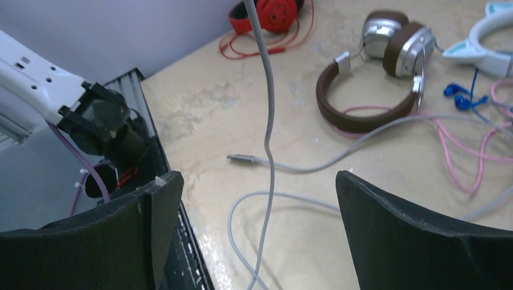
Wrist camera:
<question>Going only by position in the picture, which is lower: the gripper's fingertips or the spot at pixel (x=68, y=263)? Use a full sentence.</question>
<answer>In the picture, the spot at pixel (x=68, y=263) appears lower than the gripper's fingertips.</answer>
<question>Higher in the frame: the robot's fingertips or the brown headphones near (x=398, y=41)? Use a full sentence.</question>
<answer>The brown headphones near (x=398, y=41) is higher in the frame.</answer>
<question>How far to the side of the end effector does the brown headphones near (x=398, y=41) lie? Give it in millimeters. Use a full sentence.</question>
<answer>Lining my fingers up with the brown headphones near (x=398, y=41) takes a sideways move of 202 millimeters right.</answer>
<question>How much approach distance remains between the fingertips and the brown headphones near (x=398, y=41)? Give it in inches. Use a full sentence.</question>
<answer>Depth-wise, along the approach, the brown headphones near (x=398, y=41) lies in front of the fingers by 11.0 inches.</answer>
